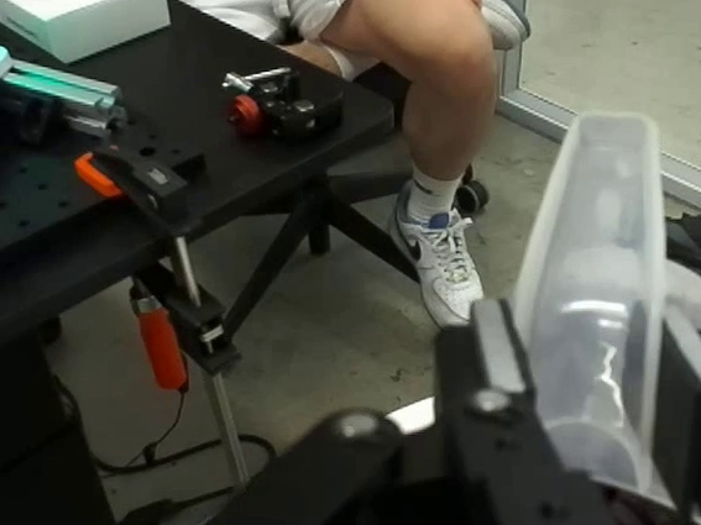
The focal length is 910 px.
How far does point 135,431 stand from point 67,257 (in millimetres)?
1127

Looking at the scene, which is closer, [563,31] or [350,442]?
[350,442]

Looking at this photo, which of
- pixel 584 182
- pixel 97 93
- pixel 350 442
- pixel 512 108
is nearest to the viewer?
pixel 350 442

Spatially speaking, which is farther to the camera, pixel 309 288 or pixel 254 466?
pixel 309 288

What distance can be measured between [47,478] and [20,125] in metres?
0.24

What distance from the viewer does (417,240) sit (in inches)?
67.08

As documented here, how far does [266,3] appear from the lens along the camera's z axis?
63.72 inches

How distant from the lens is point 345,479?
0.364 ft

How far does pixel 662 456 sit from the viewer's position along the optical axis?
149mm

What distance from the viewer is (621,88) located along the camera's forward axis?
260.0 cm

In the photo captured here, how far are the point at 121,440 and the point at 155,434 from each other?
0.186 ft

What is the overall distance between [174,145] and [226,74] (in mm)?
138

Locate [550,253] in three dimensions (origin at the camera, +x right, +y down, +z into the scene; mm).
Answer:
(39, -2, 176)

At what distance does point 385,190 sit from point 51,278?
1.30m

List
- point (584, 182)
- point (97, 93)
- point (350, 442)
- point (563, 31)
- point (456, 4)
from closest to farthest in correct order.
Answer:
point (350, 442), point (584, 182), point (97, 93), point (456, 4), point (563, 31)

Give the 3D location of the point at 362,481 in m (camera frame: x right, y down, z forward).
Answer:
(0.002, 0.027, 0.111)

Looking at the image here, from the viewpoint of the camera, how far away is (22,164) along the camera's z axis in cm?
59.1

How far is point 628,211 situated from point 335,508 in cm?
10.3

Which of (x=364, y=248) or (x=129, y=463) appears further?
(x=364, y=248)

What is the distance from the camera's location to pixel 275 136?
626 millimetres

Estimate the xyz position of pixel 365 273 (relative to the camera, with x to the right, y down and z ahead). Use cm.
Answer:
(3.2, 2.3, 189.4)

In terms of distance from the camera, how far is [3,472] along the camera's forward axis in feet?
2.02

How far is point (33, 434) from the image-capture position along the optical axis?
0.62m
